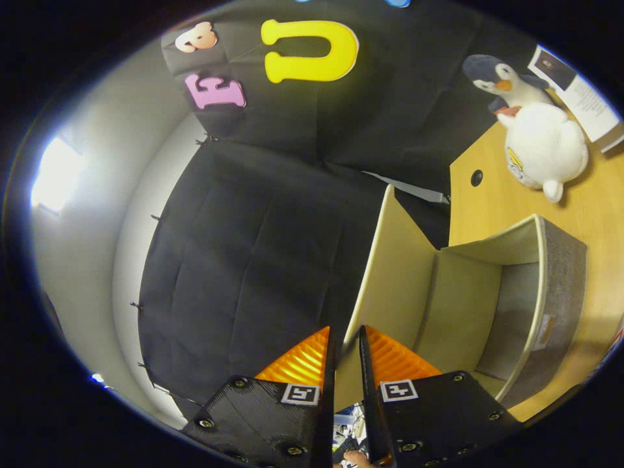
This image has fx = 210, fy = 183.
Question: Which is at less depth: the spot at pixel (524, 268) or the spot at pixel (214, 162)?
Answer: The spot at pixel (524, 268)

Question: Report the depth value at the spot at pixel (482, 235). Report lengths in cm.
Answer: 40.2 cm

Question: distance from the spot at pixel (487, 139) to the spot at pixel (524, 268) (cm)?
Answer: 48.6 cm

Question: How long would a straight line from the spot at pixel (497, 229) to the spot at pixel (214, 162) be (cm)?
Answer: 148.1 cm

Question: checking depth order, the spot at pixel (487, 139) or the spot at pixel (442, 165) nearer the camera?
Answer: The spot at pixel (487, 139)

